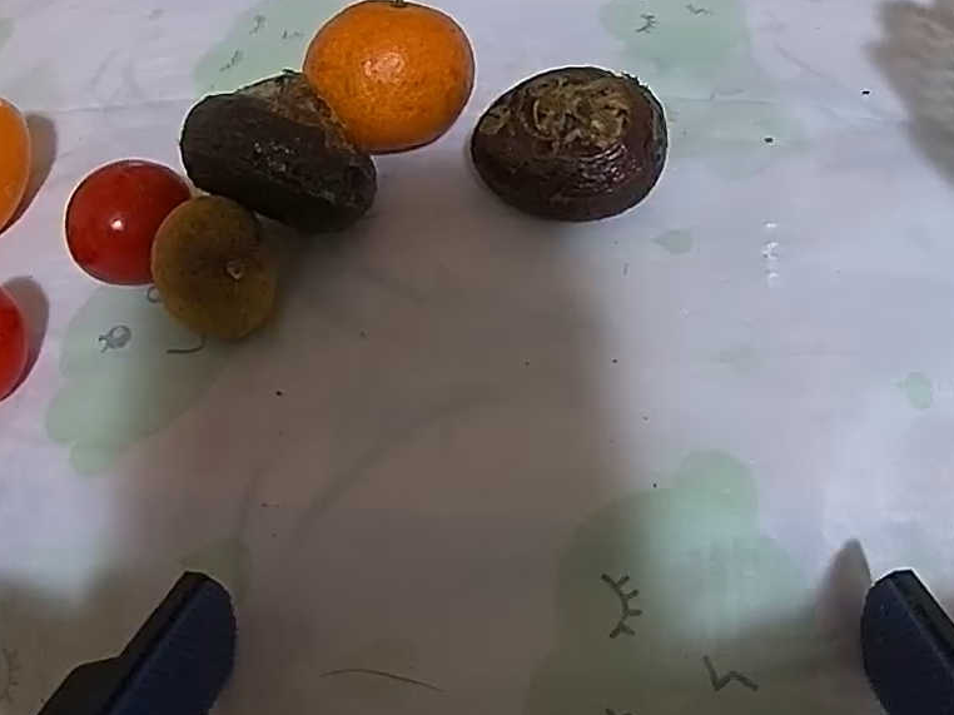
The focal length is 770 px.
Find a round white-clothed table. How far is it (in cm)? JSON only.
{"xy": [498, 450], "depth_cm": 12.9}
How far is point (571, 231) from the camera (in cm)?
15.8
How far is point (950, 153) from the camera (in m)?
0.176
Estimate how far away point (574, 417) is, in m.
0.132
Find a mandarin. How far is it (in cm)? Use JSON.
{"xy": [389, 74], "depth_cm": 15.4}
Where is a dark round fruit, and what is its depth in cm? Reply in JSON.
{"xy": [569, 143], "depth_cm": 14.8}
